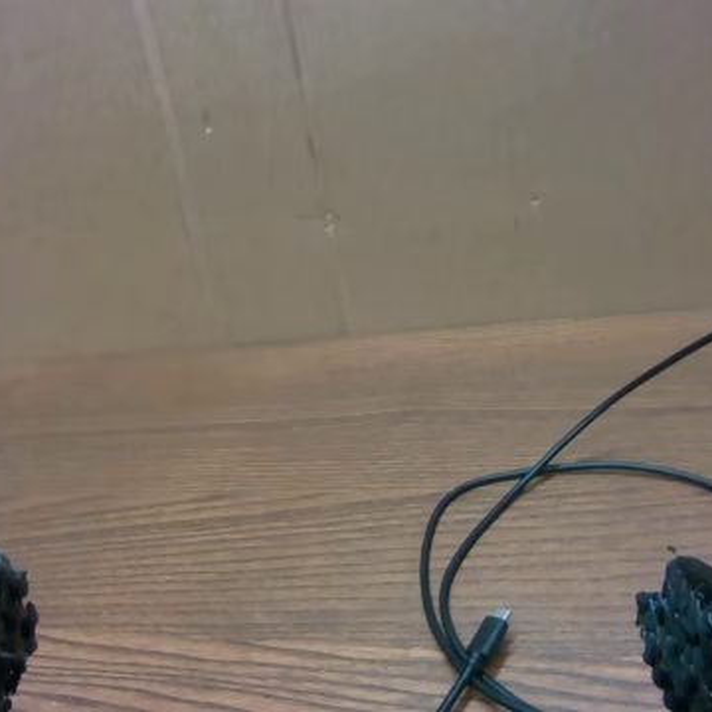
> The charger seen at column 533, row 471, relative to the gripper: left side or right side? Reply in plain English.
The charger seen at column 533, row 471? right.
> Along the approach axis only, how far from the fingertips to the charger seen at column 533, row 471, in inches? Reply in plain English.
About 10.5 inches, forward only.
